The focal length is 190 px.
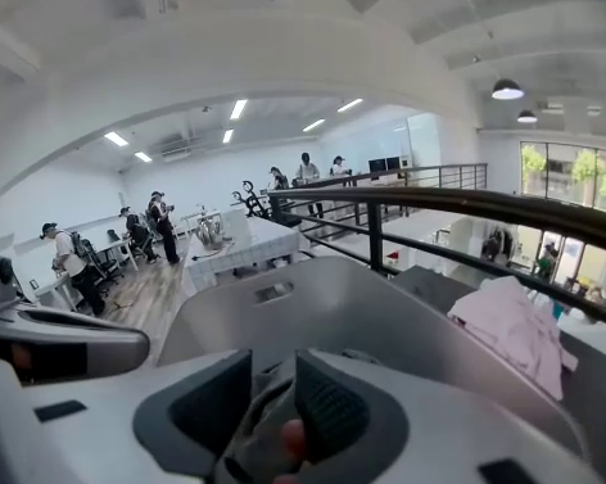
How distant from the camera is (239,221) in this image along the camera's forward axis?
1.31 metres

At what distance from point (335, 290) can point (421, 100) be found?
460.6 cm

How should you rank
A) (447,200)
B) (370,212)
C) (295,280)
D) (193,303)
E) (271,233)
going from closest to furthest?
(193,303) → (295,280) → (447,200) → (370,212) → (271,233)

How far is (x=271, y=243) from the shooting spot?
4.252ft

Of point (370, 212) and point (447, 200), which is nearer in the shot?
point (447, 200)

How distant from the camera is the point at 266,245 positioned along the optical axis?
1282 millimetres

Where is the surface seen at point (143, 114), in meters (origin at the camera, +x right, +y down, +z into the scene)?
(-1.485, -1.274, 1.324)

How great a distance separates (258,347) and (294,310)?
0.09 metres

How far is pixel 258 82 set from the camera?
1788 millimetres

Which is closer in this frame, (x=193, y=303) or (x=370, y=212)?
(x=193, y=303)

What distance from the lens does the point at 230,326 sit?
0.26 metres

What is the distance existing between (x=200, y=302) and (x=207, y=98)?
2.19 meters

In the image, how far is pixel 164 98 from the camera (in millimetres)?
1367

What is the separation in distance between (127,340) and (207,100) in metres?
2.32

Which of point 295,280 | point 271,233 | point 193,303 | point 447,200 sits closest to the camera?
point 193,303

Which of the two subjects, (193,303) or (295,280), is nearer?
(193,303)

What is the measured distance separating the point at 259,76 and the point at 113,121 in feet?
5.20

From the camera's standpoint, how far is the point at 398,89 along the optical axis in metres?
2.79

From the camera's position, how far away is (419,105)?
3.11 m

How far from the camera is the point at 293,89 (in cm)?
199.3

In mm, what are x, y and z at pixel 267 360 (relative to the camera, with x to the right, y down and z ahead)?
(-54, 194, 282)

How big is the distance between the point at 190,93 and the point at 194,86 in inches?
3.31

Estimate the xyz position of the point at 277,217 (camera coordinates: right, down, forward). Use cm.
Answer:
(-28.5, -28.4, 222.2)
